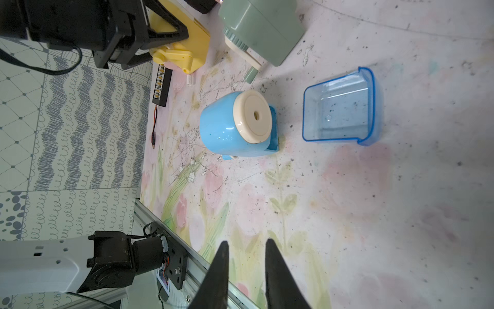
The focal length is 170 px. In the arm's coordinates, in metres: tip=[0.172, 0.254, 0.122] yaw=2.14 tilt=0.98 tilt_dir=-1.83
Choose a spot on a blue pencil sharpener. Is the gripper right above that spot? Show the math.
Blue pencil sharpener: pixel (237, 121)
Where the gripper would land: (324, 223)
Offset right in the picture: about -0.037 m
Offset up in the picture: about 0.087 m
Picture right, in the arm's axes = (cos(yaw), sin(yaw)) = (cos(2.14), sin(2.14)) = (-0.539, 0.842)
Picture up, in the arm's axes = (-sin(yaw), cos(yaw)) = (-0.842, -0.539)
Move = offset right * picture right + offset up * picture up = -0.037 * (-0.539, 0.842) + 0.087 * (-0.842, -0.539) = (-0.053, -0.078) m
Goal = tip + move = (0.172, 0.254) + (-0.053, -0.078) = (0.119, 0.176) m
Length of the move = sqrt((-0.053)^2 + (-0.078)^2) = 0.094 m
Lined up (within 0.02 m)? 0.094 >= 0.02, so no
